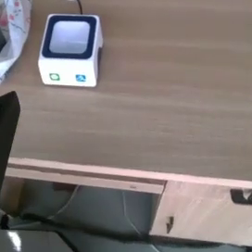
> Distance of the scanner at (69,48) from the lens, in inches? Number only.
19.5
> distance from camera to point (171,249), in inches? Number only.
41.8
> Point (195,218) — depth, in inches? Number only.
29.8
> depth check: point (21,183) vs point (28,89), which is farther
point (21,183)
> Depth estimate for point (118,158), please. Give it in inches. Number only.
18.3
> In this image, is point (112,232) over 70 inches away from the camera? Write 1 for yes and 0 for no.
0
